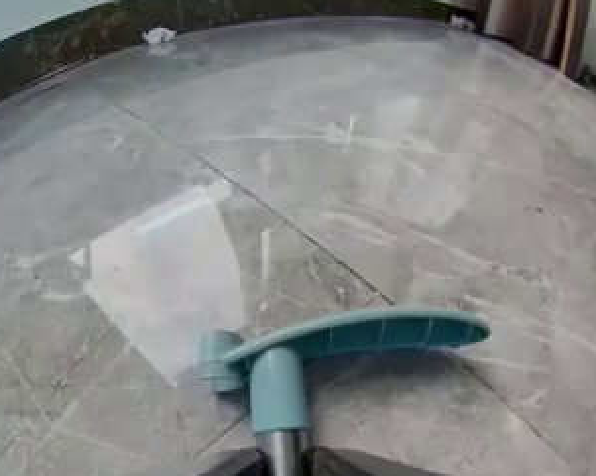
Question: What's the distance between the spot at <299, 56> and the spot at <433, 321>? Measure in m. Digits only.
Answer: 0.463

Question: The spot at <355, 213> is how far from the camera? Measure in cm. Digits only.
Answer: 18.5

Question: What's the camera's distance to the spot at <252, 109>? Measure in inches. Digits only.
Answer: 11.4

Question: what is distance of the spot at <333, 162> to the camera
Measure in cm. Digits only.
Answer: 22.6

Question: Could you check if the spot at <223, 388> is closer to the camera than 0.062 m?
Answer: no

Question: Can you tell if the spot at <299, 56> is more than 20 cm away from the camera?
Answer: yes

